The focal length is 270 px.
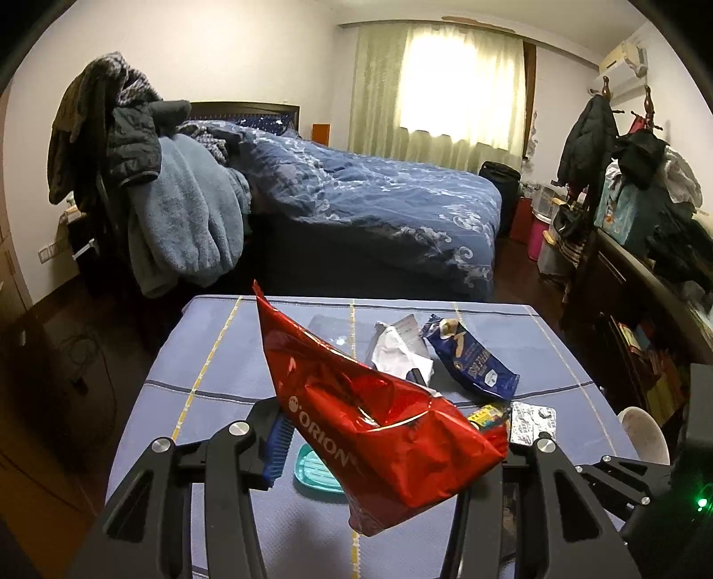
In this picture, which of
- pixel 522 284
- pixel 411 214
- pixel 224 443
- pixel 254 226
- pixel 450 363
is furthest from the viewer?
pixel 522 284

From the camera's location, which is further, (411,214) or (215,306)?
(411,214)

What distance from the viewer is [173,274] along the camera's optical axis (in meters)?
0.461

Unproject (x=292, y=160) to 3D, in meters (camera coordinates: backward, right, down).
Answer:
(-0.672, -0.167, -0.407)

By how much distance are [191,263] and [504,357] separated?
0.554 m

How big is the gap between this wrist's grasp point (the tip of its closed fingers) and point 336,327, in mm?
205

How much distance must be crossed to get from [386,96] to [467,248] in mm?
3086

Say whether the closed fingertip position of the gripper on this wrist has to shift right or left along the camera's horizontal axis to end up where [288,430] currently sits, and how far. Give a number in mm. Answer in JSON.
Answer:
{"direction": "left", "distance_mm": 22}

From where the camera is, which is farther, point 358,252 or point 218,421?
point 358,252

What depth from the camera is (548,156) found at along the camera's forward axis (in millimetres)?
2033

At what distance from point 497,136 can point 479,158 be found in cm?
35.8

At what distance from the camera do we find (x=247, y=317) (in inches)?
13.09

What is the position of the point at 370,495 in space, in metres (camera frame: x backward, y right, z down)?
(-0.064, 0.005, 0.054)

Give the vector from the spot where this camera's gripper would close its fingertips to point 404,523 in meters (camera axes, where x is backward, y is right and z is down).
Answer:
(-0.020, 0.039, 0.125)

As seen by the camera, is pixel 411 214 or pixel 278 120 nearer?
pixel 411 214

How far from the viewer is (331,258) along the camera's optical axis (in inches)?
25.74

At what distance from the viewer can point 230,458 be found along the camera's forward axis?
6.0cm

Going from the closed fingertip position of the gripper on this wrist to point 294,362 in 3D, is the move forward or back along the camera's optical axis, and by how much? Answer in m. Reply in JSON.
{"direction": "back", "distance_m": 0.042}

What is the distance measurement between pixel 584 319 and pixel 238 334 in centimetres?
143.2

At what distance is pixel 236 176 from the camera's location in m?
0.609

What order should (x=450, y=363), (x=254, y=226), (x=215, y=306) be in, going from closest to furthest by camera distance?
(x=450, y=363) < (x=215, y=306) < (x=254, y=226)

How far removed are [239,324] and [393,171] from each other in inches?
48.38

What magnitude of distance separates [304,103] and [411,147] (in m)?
1.348

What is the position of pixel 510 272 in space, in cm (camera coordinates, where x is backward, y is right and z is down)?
(-180.0, 119.1, -25.0)

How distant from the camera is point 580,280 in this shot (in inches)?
43.53

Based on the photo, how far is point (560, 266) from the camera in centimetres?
165.7

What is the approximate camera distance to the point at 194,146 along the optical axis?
50.0cm
